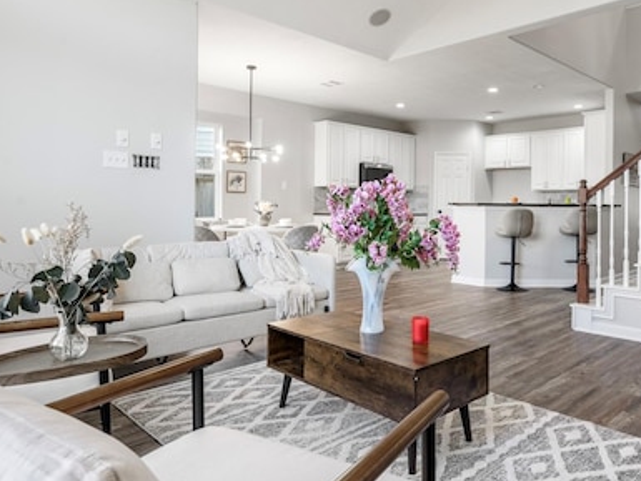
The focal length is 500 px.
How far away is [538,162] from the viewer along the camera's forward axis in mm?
8319

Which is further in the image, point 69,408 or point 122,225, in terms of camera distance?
point 122,225

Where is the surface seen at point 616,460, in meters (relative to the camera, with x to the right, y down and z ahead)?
(1.20, 0.89, 1.91)

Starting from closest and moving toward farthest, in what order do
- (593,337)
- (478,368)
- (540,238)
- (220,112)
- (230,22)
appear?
(478,368), (593,337), (230,22), (540,238), (220,112)

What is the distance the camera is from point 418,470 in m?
2.01

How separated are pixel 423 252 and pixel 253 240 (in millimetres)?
2069

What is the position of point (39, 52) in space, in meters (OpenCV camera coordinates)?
(-1.90, -1.31, 3.74)

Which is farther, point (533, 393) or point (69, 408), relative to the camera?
point (533, 393)

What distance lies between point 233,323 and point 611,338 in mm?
2794

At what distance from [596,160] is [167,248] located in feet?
20.0

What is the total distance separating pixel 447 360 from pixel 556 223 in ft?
15.3

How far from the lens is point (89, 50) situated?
392 centimetres

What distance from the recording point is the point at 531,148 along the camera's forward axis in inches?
331

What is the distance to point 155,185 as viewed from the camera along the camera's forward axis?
429 centimetres

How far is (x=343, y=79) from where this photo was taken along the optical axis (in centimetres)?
634

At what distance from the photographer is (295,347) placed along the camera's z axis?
266 cm

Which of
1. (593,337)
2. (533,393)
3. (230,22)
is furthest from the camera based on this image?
(230,22)

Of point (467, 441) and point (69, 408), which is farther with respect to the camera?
point (467, 441)

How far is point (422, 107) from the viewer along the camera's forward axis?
800 cm

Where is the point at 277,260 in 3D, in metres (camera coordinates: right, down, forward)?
(-0.31, 0.15, 3.98)

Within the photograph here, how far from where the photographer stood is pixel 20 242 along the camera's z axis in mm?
3825

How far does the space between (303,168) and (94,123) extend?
4.37m

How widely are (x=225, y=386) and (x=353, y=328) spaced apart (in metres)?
0.93
